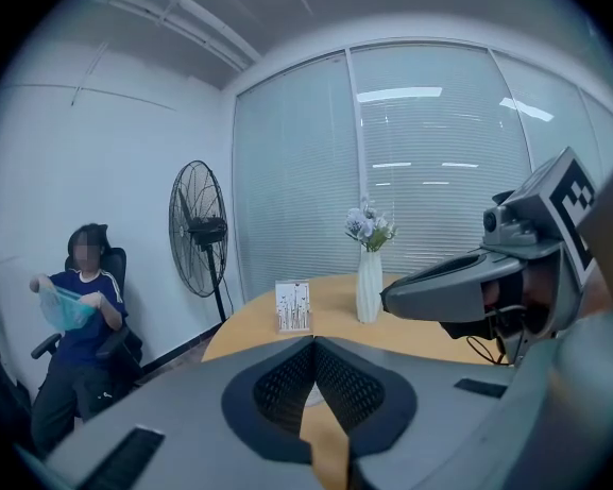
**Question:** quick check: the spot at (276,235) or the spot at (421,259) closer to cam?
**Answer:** spot at (421,259)

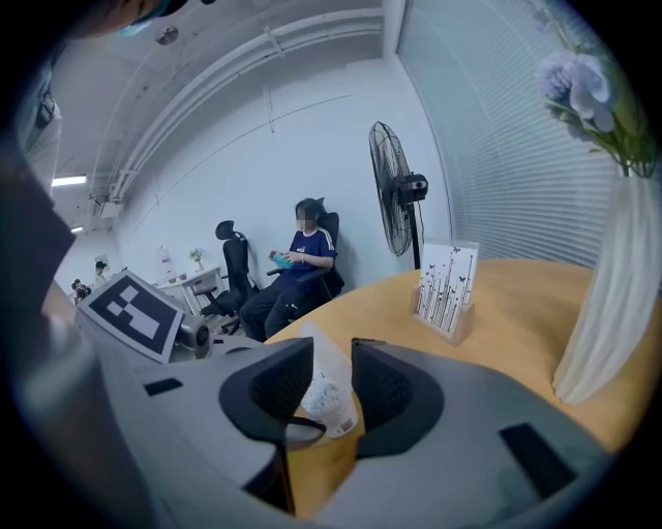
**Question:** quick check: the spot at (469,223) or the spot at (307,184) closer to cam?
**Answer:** spot at (469,223)

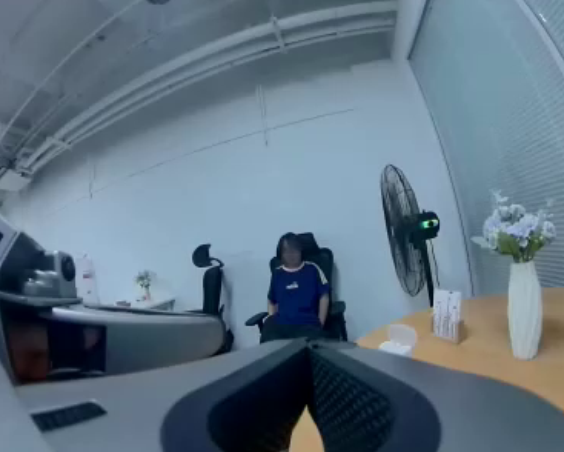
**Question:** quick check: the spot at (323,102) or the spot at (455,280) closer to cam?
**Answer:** spot at (455,280)

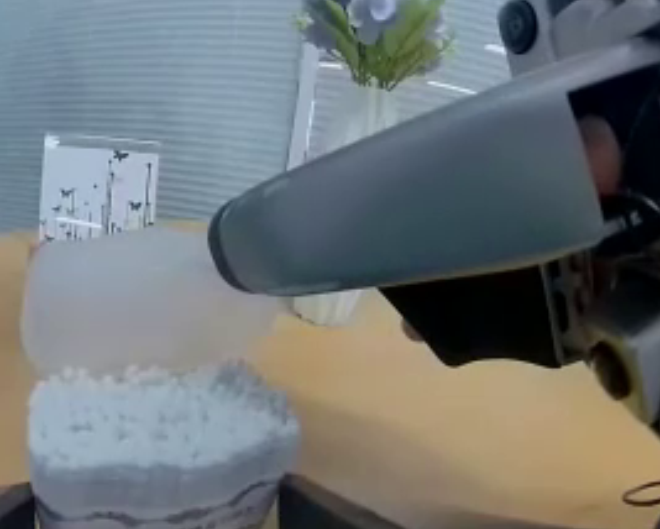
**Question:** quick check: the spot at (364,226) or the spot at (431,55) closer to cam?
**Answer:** spot at (364,226)

